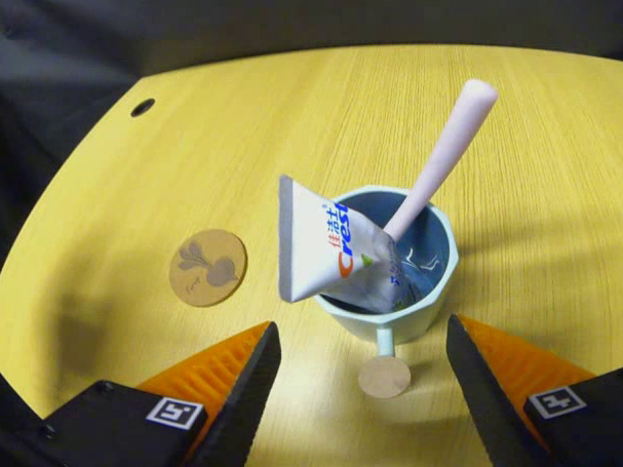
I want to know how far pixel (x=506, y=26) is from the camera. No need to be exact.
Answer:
The camera is 32 centimeters from pixel (x=506, y=26).
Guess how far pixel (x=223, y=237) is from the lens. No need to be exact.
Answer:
That's 31 centimeters.
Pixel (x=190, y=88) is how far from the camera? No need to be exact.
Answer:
The camera is 51 centimeters from pixel (x=190, y=88).
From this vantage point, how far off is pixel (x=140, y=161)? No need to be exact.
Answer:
Close to 43 centimeters.
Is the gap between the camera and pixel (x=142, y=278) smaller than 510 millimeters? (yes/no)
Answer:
yes
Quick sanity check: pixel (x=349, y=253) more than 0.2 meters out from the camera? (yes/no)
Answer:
no
